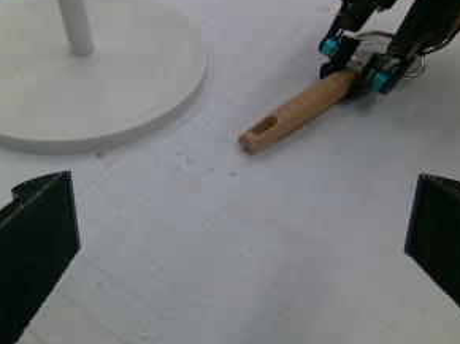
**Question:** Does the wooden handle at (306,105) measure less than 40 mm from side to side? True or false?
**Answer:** True.

